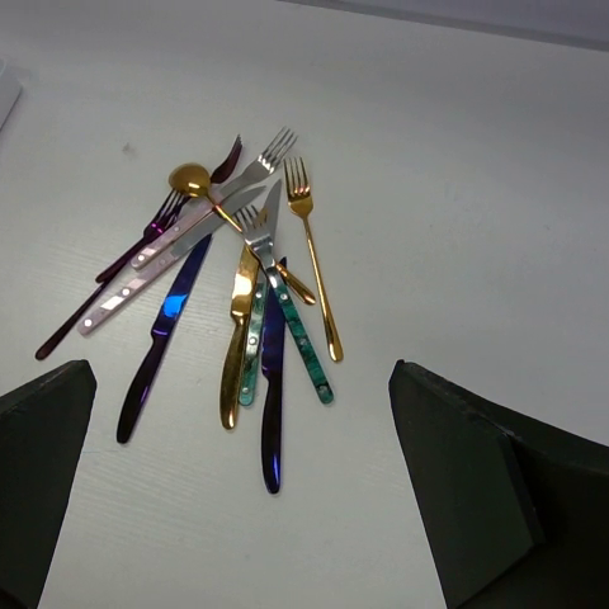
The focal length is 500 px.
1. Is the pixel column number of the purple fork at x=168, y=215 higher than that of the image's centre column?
no
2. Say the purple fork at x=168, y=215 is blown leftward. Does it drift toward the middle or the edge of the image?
the edge
